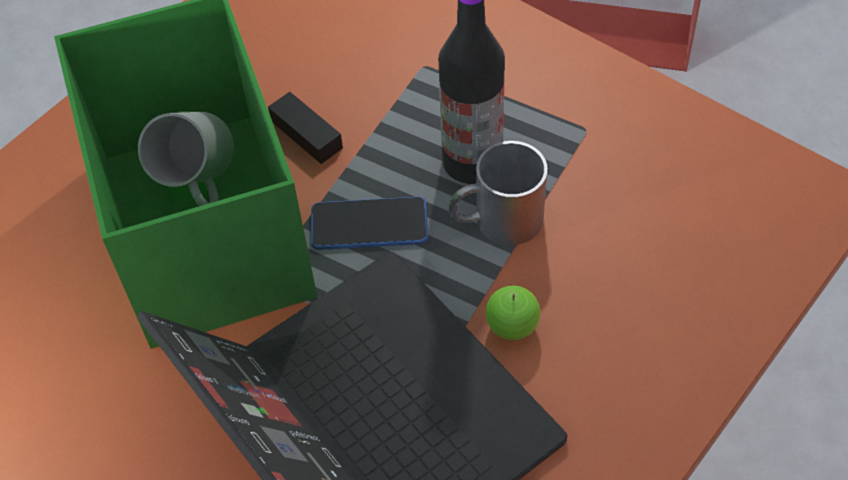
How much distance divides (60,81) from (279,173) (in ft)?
5.143

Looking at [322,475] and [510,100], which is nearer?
[322,475]

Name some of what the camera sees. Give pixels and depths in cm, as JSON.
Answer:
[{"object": "phone", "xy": [369, 223], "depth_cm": 149.6}, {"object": "laptop", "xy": [366, 389], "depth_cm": 136.2}]

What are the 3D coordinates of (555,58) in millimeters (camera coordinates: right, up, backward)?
(176, 243, -1652)

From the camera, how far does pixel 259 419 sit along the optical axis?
4.033 feet

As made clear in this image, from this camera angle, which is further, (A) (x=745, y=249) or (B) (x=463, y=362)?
(A) (x=745, y=249)

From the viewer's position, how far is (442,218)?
1507 millimetres

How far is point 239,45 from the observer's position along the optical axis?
138.4cm

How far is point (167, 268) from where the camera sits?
1.310 meters

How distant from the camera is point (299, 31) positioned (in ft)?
5.576

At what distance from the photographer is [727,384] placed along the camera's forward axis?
136.4 cm

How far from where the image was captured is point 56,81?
9.075 feet

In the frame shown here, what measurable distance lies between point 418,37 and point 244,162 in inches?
12.08

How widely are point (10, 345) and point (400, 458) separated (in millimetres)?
480

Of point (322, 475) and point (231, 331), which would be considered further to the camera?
point (231, 331)

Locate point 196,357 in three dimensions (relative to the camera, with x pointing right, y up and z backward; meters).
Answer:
(-0.228, -0.118, -1.239)

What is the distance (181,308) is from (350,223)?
0.783ft

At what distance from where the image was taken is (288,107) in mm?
1582
